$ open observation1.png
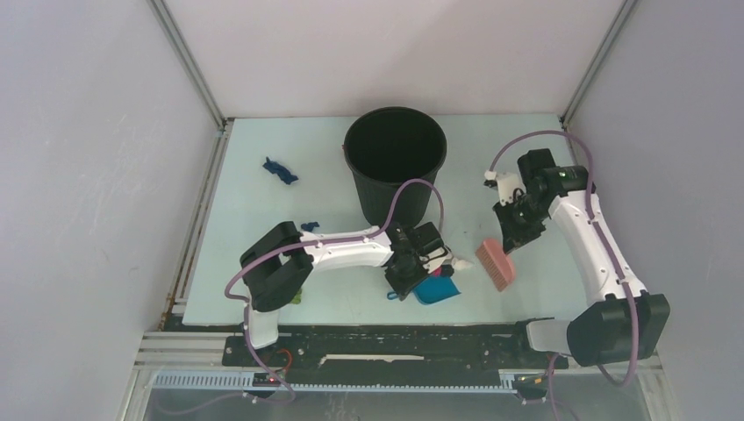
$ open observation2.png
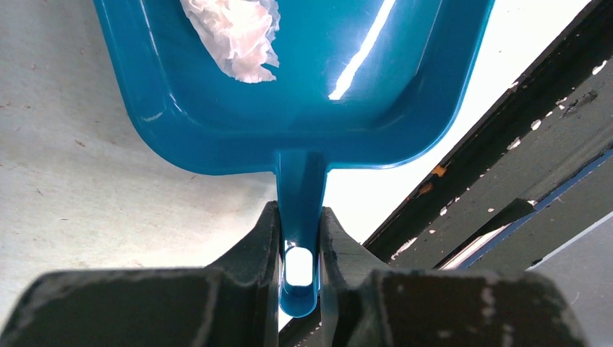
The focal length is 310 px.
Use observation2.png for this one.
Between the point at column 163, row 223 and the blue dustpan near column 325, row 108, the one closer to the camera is the blue dustpan near column 325, row 108.
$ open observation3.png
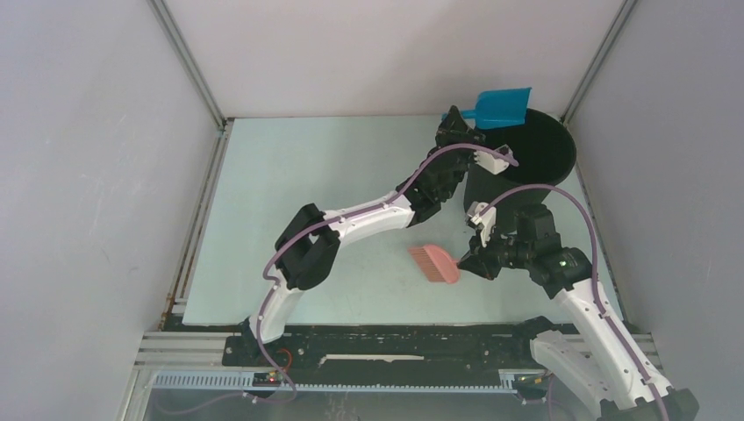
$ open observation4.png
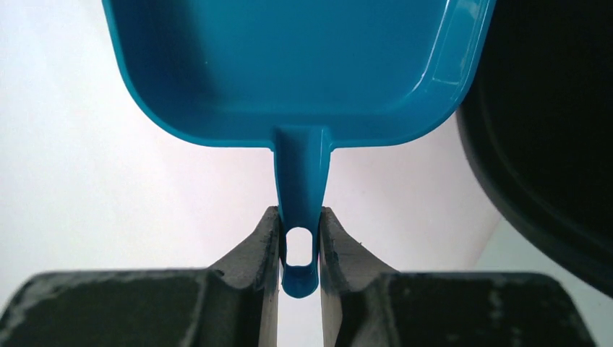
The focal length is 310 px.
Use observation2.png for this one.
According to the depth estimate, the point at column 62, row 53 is 11 centimetres from the camera.
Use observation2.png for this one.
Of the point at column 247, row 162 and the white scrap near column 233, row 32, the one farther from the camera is the point at column 247, row 162.
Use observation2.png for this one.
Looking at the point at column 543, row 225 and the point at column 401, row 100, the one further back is the point at column 543, row 225.
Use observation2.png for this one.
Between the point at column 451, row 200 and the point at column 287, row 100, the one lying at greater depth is the point at column 451, row 200.
